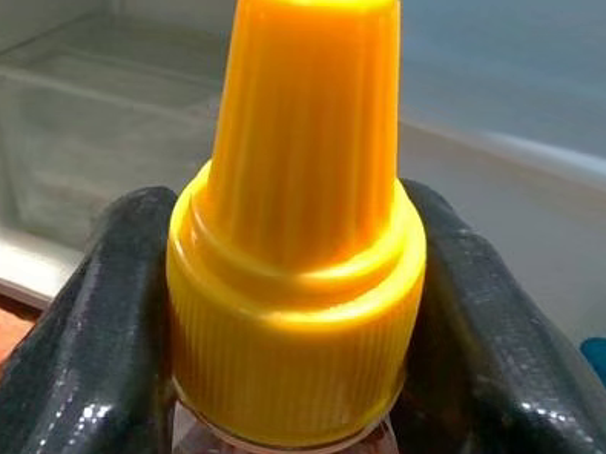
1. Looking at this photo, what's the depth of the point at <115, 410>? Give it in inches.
Depth: 2 in.
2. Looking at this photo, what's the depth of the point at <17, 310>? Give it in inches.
Depth: 28 in.
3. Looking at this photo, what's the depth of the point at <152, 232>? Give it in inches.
Depth: 3 in.
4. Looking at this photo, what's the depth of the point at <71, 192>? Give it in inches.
Depth: 28 in.
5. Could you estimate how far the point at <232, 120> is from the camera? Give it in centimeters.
It's 6 cm away.
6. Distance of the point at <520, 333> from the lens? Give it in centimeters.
Estimated at 6 cm.
